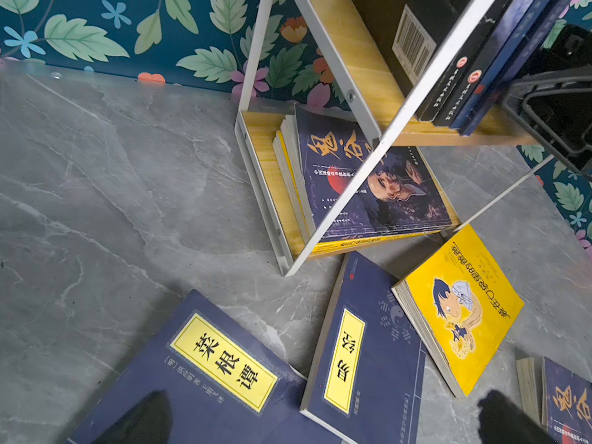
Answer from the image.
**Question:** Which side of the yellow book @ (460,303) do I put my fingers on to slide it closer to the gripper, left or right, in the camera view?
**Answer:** right

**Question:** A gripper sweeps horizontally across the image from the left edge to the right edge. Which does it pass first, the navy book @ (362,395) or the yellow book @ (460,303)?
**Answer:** the navy book

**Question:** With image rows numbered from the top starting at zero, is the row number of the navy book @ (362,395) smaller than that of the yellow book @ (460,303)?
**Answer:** no

